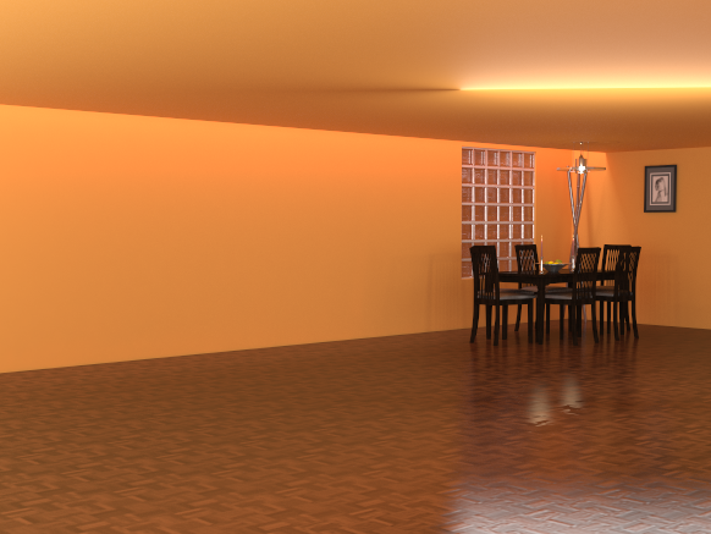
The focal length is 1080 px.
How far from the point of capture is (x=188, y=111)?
721 cm

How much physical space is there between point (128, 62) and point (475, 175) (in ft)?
18.6

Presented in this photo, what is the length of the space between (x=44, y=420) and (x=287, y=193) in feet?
12.2

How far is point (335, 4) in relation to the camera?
3.67m

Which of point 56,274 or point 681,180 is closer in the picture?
point 56,274

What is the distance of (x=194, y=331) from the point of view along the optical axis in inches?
327

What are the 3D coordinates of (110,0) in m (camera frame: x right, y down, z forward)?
(-0.80, -0.87, 3.66)

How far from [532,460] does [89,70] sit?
2.78 metres

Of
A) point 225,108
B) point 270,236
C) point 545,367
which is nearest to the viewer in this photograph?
point 225,108

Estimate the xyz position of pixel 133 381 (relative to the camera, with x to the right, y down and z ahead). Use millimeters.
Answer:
(-1383, 722, 6868)

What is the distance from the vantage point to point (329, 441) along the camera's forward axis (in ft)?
16.1

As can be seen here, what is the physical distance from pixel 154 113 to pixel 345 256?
8.14ft

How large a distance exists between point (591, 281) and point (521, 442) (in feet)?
14.2

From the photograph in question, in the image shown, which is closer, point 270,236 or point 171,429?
point 171,429

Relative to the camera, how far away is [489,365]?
24.6ft

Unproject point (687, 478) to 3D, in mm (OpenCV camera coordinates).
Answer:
(1288, 820, 4104)

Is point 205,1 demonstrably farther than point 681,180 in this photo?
No

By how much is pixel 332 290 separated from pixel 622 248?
248cm

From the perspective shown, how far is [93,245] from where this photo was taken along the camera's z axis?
7743mm

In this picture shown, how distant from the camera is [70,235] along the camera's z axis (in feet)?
25.0

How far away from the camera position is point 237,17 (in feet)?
12.9

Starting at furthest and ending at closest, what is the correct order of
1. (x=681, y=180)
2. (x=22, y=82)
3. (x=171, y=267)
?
(x=681, y=180) > (x=171, y=267) > (x=22, y=82)

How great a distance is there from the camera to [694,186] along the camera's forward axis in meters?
10.1
